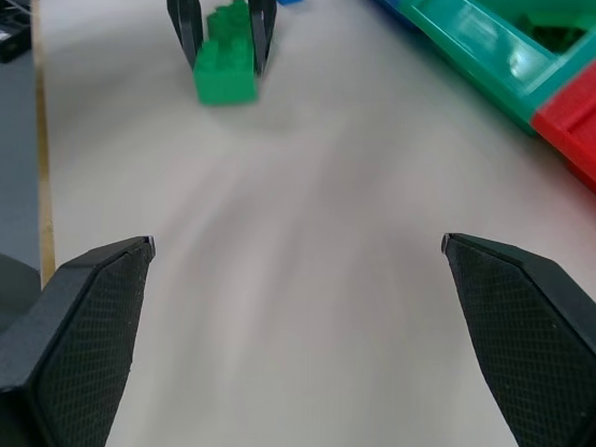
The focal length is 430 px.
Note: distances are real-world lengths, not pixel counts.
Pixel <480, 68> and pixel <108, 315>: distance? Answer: Around 21.0 cm.
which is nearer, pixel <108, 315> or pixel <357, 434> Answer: Pixel <108, 315>.
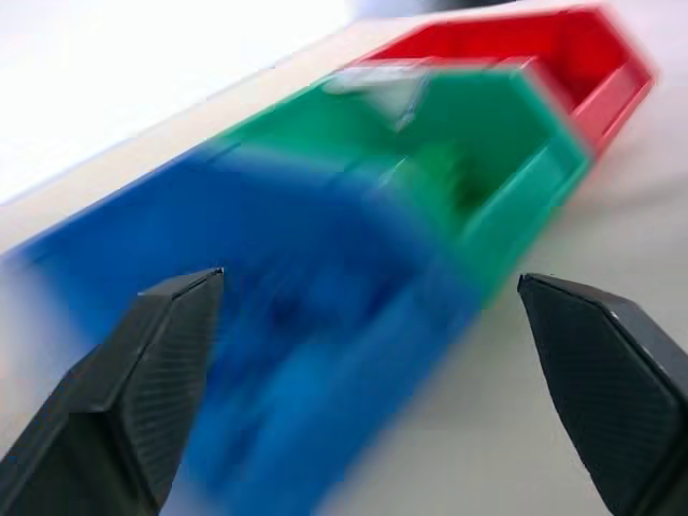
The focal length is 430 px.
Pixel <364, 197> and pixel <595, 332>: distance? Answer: Around 9.5 cm.
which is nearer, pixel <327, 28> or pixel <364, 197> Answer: Pixel <364, 197>.
